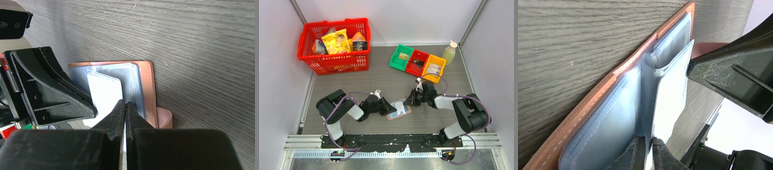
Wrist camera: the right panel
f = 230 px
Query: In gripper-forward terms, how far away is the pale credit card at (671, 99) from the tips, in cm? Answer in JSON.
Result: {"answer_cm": 3.2}
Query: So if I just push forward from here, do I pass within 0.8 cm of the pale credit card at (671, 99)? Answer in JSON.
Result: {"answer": false}
